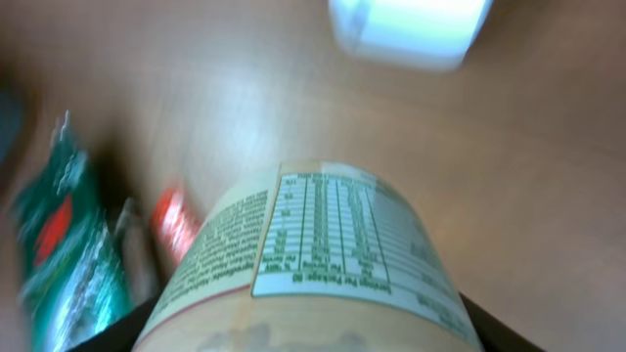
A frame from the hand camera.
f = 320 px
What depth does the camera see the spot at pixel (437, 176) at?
The estimated depth of the spot at pixel (437, 176) from the camera is 0.22 m.

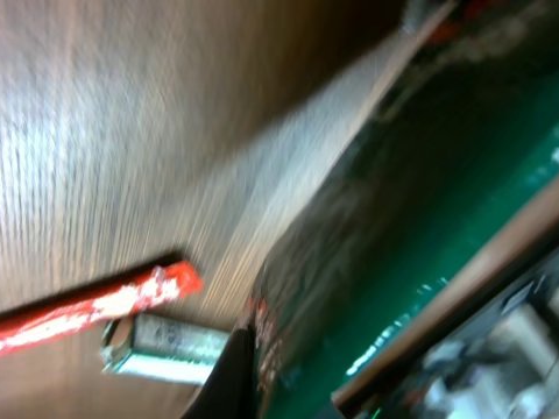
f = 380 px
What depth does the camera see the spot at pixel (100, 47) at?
The estimated depth of the spot at pixel (100, 47) from the camera is 0.13 m.

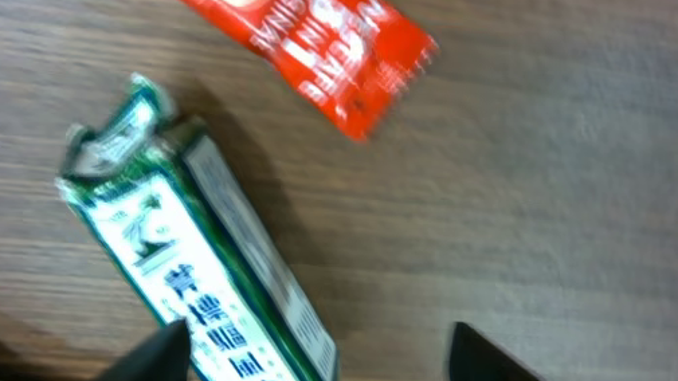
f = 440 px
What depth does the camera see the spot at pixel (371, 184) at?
The estimated depth of the spot at pixel (371, 184) from the camera is 0.14 m.

